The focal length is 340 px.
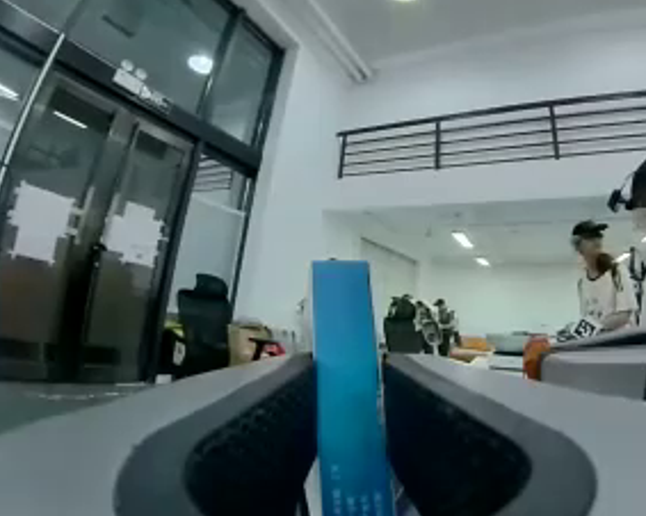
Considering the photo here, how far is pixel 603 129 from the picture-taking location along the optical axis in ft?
9.79

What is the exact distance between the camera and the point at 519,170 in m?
3.48

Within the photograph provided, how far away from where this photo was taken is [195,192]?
3.55 meters

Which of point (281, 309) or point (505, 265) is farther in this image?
point (505, 265)

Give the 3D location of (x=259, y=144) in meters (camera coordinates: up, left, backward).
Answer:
(1.398, 0.821, -4.142)

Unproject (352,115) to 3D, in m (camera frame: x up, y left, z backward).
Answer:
(2.188, -0.443, -4.972)

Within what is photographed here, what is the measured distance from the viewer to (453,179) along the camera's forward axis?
3930 millimetres

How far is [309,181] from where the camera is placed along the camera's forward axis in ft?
14.73

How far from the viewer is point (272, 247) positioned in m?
4.03

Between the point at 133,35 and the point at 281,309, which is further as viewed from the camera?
the point at 281,309

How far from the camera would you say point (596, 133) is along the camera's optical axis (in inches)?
119.09

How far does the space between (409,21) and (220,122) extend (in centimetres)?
334.4

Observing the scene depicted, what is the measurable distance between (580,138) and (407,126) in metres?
2.23

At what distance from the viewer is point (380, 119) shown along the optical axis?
15.333 feet

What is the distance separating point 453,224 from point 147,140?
3.95m

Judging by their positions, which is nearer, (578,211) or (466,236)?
(578,211)

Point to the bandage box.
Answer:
(350, 402)

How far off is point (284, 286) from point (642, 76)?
5064 millimetres
